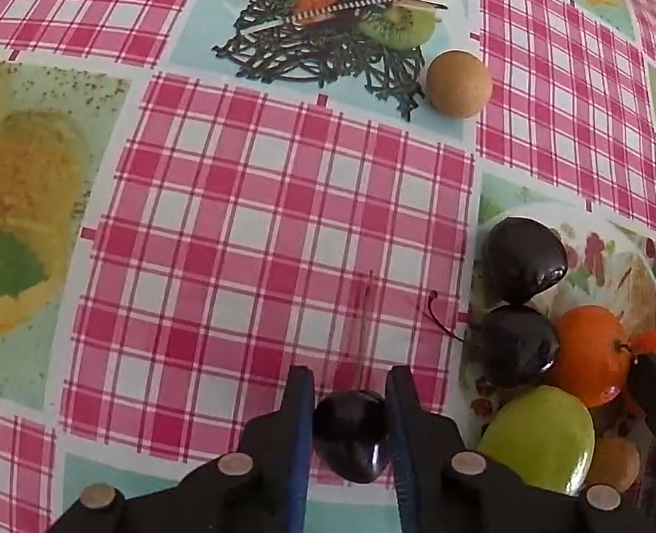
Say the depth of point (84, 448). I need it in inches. 4.5 in
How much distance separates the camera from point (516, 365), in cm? 13.1 cm
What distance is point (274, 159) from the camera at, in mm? 145 mm
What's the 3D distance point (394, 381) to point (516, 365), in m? 0.049 m
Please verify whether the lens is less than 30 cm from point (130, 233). Yep
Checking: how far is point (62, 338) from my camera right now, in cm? 12.0 cm
